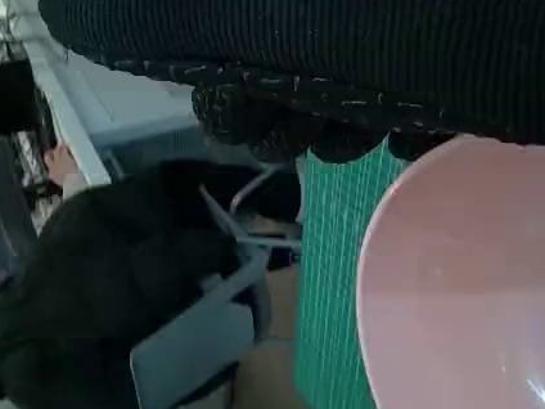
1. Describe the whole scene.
The view is turned on its side, with a black ribbed object along the top edge and a glossy pink bowl-like object on the right beside a green striped surface. In the blurry background, someone in dark clothes sits on a grey chair near a pale desk.
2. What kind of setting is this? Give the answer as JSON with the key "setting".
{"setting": "indoor workspace"}
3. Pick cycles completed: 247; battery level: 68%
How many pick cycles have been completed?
247 pick cycles have been completed.
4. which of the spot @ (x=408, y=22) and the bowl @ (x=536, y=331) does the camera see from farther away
The bowl is the more distant one.
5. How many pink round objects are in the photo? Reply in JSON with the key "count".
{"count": 1}
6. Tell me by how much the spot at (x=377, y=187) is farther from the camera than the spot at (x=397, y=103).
The gap is 0.326 meters.
